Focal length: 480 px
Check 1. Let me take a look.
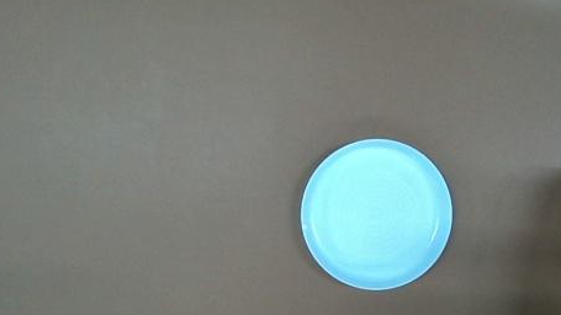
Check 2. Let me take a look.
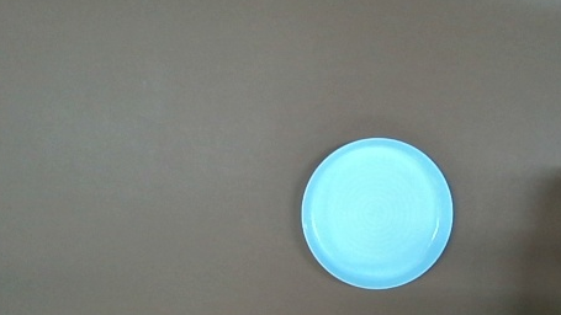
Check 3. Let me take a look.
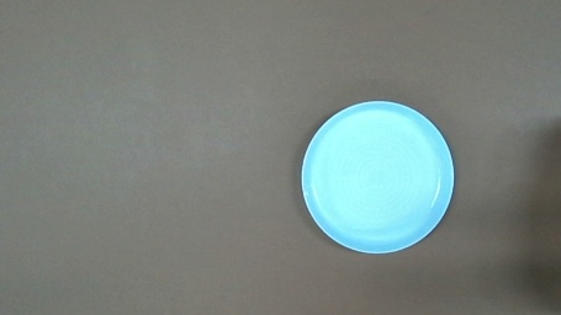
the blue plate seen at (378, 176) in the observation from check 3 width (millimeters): 188
